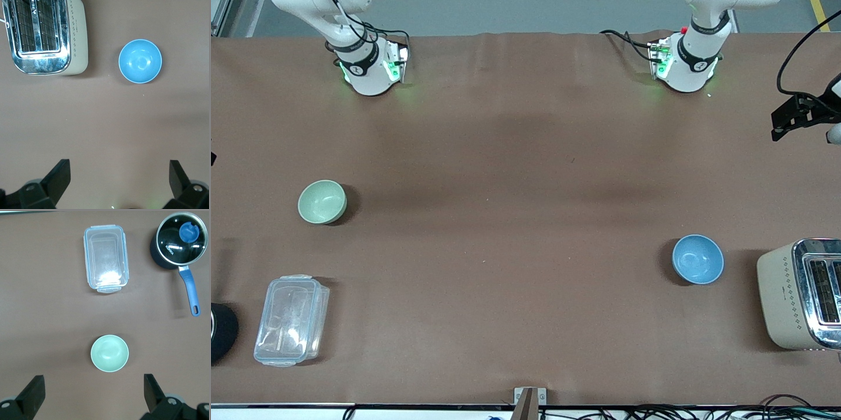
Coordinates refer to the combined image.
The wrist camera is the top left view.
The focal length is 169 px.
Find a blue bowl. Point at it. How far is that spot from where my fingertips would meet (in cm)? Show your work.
Where the fingertips would meet: pixel (119, 170), depth ≈ 16.4 cm
Blue bowl: pixel (140, 60), depth ≈ 56.1 cm
Ahead = object depth - fingertip depth = 56.1 - 16.4 = 39.7 cm
Right of the fingertips ≈ 4.3 cm
Down from the fingertips ≈ -21.4 cm
Distance = √(ahead² + right² + down²) = √(39.7² + 4.3² + (-21.4)²) = 45.3 cm
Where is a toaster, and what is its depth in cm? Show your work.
Position in the image: (45, 35)
Edges: (8, 38), (87, 38)
Size in pixels = 87 - 8 = 79 px
Actual size ≈ 20.7 cm
Depth = focal length · actual size / size in pixels = 169 · 20.7 / 79 = 44.3 cm
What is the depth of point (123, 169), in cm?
64.9
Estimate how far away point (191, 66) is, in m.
0.573
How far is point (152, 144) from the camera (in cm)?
62.6
